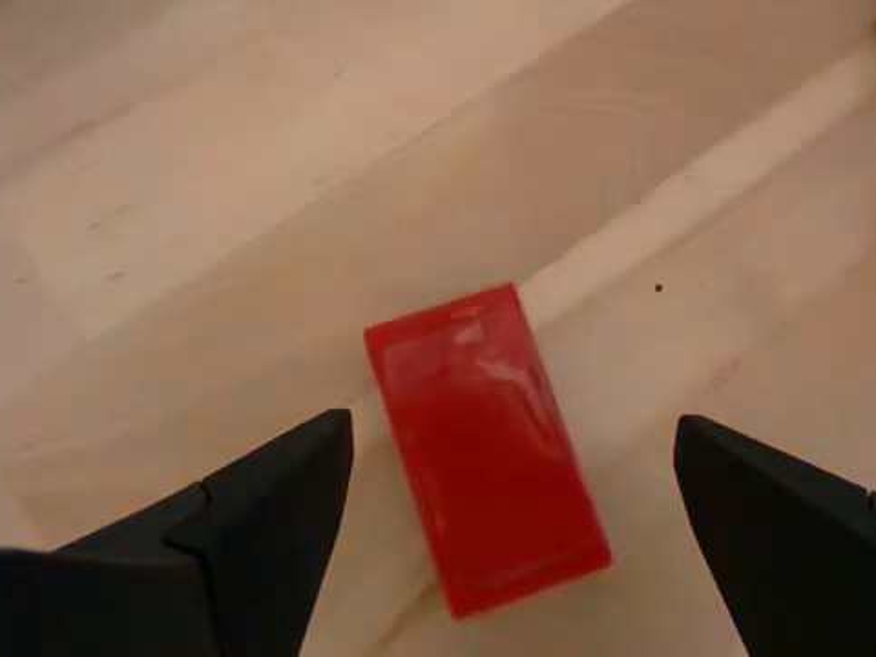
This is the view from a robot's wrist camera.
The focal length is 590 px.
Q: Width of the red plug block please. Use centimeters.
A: 3.2 cm
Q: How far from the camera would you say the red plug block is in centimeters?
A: 11.5 cm
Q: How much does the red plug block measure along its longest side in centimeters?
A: 6.0 cm
